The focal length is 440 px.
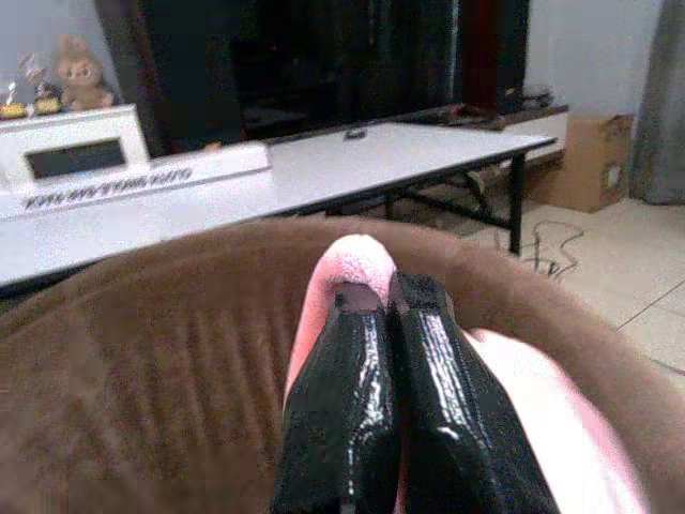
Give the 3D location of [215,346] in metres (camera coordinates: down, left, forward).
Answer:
(0.112, 0.162, 0.549)

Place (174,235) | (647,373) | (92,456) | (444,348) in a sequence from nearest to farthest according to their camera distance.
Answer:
1. (444,348)
2. (647,373)
3. (92,456)
4. (174,235)

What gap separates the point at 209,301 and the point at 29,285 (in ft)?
0.822

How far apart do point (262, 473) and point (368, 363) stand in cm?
57.1

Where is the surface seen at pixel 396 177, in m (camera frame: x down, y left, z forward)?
(-0.156, -0.101, 0.848)

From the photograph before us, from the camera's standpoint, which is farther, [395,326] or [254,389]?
[254,389]

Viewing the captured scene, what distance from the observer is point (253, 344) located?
55.2 centimetres

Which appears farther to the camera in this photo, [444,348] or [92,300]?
[92,300]

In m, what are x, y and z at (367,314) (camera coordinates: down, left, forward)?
(0.010, -0.004, 0.077)

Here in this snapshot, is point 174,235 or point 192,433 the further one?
point 174,235

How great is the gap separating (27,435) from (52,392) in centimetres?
4.6

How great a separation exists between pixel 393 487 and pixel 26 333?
592mm

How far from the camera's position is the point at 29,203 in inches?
34.89

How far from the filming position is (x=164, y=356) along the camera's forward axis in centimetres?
53.9

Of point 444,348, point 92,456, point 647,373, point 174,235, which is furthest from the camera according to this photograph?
point 174,235

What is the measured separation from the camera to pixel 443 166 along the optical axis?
88.6 cm

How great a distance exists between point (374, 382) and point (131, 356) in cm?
54.8

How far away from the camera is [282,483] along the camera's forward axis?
0.059 metres

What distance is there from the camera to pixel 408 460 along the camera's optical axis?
0.209ft

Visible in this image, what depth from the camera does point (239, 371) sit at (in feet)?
1.797

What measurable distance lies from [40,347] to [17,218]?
51.7 centimetres

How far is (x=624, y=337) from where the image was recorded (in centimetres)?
44.6

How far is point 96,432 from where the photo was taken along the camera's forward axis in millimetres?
506
